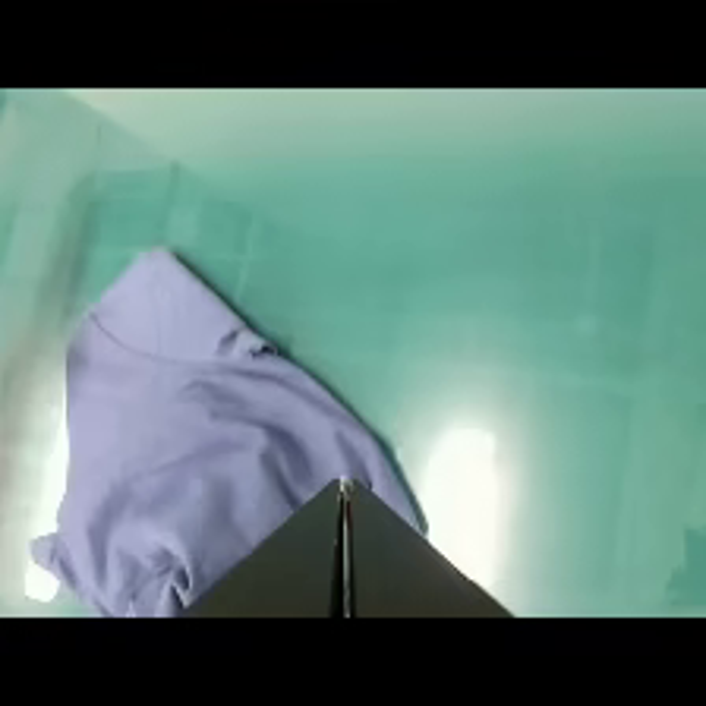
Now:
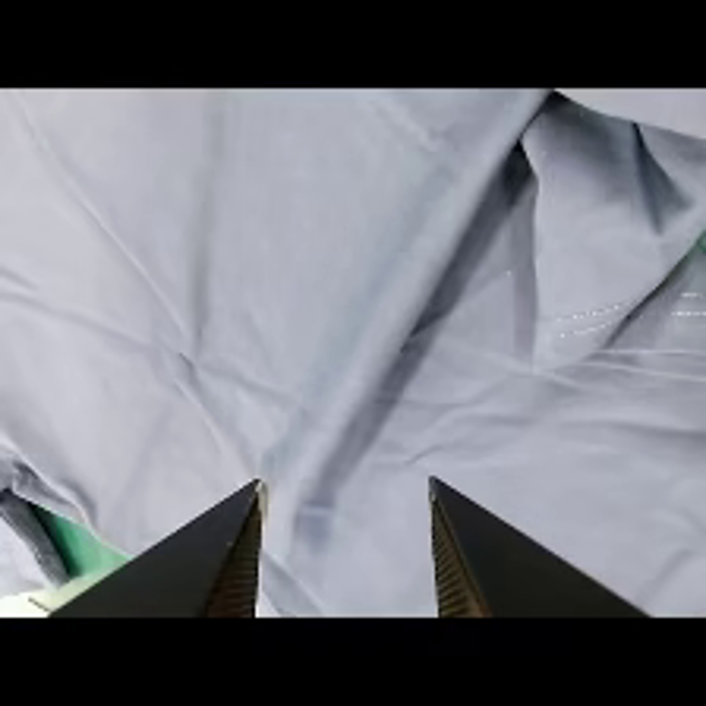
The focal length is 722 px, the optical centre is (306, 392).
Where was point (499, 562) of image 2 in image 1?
on the gripper
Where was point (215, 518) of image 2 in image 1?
on the gripper
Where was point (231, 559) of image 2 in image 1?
on the gripper
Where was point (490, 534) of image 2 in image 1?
on the gripper
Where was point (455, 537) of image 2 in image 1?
on the gripper
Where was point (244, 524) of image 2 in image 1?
on the gripper
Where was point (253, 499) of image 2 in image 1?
on the gripper
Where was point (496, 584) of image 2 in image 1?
on the gripper
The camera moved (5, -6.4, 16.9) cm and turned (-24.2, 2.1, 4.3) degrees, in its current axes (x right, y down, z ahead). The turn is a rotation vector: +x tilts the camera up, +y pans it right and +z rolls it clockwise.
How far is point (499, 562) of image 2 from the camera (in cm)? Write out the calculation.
In image 1: it moves with the camera, so can't triangulate
Depth ≈ 12.9 cm
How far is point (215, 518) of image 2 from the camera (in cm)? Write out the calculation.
In image 1: it moves with the camera, so can't triangulate
Depth ≈ 14.2 cm
